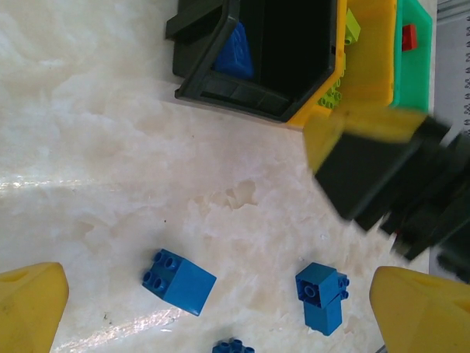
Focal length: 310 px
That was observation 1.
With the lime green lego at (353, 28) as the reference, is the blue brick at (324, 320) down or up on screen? Down
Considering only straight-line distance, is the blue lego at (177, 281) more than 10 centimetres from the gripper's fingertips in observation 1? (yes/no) Yes
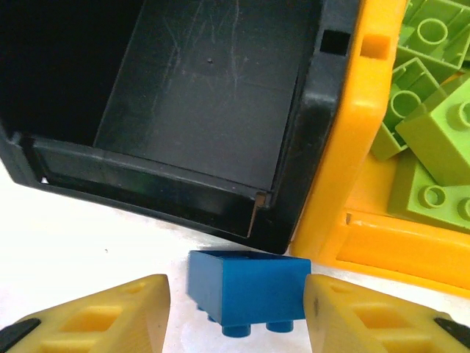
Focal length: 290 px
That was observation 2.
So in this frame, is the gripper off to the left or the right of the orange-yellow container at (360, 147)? Left
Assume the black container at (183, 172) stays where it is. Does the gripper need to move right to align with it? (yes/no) No
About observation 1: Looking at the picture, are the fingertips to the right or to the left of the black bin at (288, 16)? Left
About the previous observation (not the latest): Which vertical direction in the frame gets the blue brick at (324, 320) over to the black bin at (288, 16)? Up
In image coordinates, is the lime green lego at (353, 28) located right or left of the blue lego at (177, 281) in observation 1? Right
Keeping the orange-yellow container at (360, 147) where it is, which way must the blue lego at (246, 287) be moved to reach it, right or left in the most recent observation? Right
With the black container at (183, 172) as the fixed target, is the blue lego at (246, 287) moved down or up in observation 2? Up
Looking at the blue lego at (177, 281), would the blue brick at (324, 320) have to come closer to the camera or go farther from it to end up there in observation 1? Closer
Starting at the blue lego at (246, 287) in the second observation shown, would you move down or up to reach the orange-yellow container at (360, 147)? Up
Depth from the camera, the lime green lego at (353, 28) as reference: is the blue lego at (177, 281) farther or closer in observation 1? Closer
